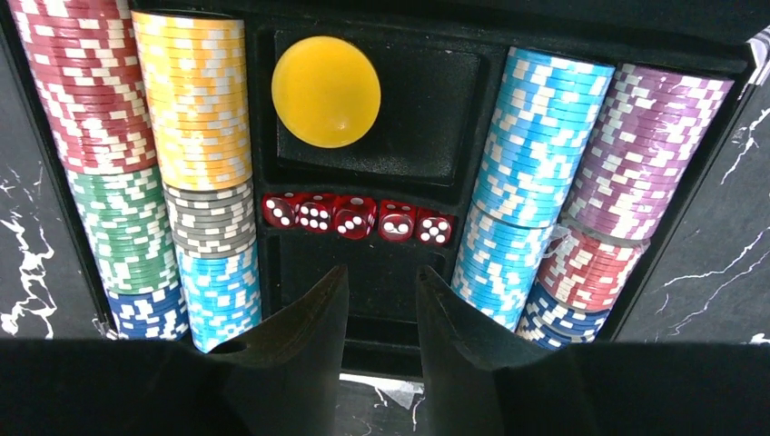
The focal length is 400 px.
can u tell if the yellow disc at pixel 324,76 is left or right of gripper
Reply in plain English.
The yellow disc at pixel 324,76 is positioned to the gripper's left.
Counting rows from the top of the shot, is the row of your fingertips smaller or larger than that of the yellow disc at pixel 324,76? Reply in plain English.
The row number is larger for the fingertips.
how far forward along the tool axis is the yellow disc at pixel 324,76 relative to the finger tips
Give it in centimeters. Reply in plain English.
The axial distance from the jaws to the yellow disc at pixel 324,76 is 7.8cm.
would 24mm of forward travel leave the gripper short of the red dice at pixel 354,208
Yes
